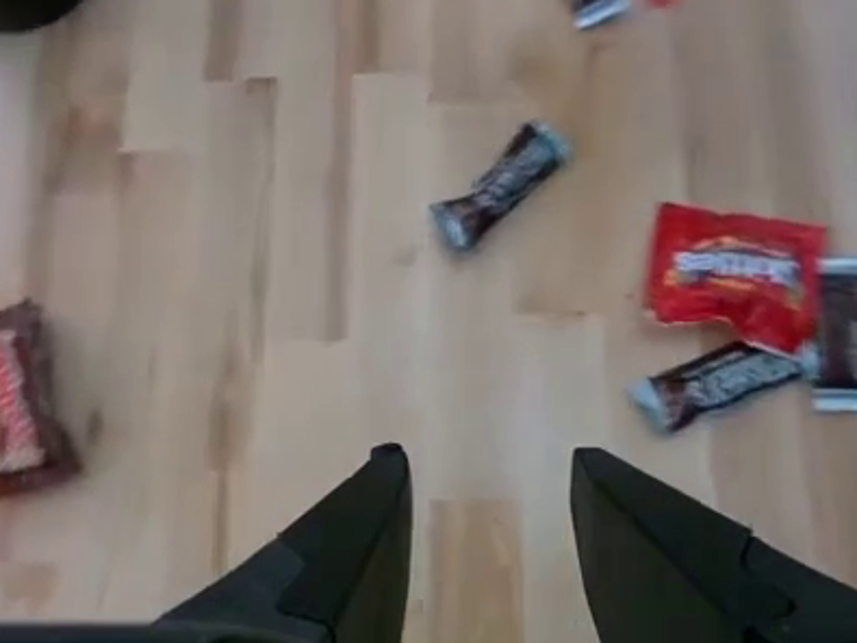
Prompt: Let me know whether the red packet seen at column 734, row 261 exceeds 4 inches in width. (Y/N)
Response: N.

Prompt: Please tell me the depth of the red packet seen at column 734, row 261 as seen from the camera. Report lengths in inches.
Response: ~13.4 inches.

